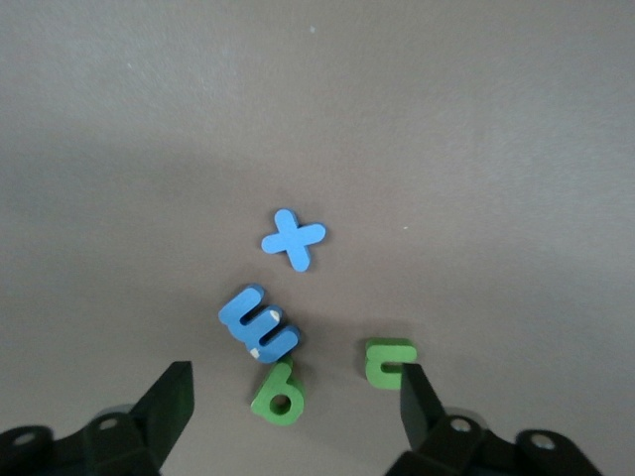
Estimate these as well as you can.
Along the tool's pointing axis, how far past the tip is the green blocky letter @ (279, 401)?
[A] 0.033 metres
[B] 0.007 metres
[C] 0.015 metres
A
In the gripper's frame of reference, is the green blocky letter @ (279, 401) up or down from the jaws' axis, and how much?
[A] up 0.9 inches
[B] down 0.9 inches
B
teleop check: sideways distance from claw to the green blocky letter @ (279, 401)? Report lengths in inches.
left 0.4 inches
